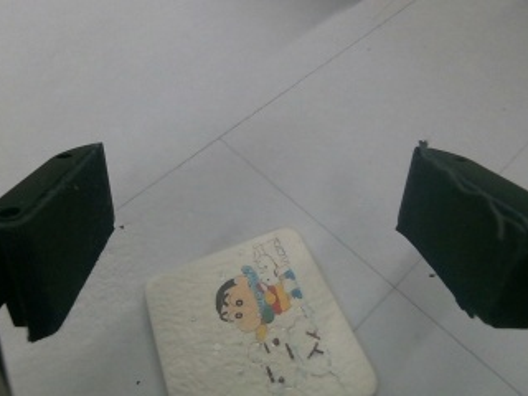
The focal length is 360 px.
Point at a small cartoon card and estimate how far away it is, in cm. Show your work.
Location: (253, 330)
Edge pixels: (163, 374), (337, 307)
Size in pixels = sqrt((337 - 163)^2 + (374 - 307)^2) = 186 px
Physical size: about 5.8 cm
Distance from the camera = focal length * physical size / size in pixels = 360 * 5.8 / 186 = 11.2 cm
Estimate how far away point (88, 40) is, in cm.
21.3
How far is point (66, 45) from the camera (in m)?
0.21
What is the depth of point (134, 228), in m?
0.14
